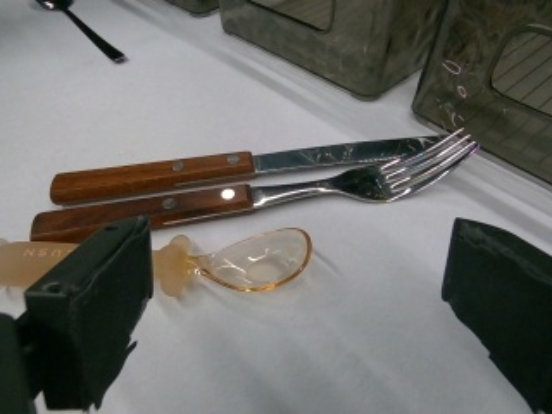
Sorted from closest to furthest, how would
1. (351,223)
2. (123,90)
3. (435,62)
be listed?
(351,223) < (435,62) < (123,90)

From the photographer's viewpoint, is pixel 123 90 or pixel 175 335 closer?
pixel 175 335

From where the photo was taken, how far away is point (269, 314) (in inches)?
5.52

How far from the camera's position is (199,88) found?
242 millimetres

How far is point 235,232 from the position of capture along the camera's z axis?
0.544 ft

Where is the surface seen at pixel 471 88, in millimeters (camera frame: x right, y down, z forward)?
(92, -56, 180)

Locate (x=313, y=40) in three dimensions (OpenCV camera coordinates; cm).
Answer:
(2.2, -10.2, 22.9)

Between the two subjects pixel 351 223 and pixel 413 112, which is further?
pixel 413 112

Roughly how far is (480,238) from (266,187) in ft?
0.34

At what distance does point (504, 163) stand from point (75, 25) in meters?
0.34

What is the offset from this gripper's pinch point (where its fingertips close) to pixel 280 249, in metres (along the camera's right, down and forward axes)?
(-0.002, 0.011, 0.044)

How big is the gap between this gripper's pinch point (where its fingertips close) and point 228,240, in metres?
0.06

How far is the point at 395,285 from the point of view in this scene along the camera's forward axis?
14.7 cm

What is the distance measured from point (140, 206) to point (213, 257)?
4.1 centimetres

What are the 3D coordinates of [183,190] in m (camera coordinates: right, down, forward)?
(-0.045, -0.008, 0.180)

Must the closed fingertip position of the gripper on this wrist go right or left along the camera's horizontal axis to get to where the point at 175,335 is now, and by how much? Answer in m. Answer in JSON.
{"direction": "left", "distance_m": 0.041}

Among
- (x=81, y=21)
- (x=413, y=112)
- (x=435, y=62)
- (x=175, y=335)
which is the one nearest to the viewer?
(x=175, y=335)

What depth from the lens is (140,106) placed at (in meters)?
0.23

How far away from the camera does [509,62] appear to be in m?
0.16

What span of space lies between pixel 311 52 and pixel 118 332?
21.0 centimetres

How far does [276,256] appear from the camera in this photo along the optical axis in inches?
6.10

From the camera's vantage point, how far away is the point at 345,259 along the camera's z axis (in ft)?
0.51

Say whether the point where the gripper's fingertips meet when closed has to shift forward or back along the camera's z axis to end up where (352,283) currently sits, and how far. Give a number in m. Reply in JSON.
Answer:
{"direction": "forward", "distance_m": 0.035}

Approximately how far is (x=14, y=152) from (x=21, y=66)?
10.9 centimetres

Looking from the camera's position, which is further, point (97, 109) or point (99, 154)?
point (97, 109)

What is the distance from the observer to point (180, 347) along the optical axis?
0.433ft

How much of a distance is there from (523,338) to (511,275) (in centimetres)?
1.2
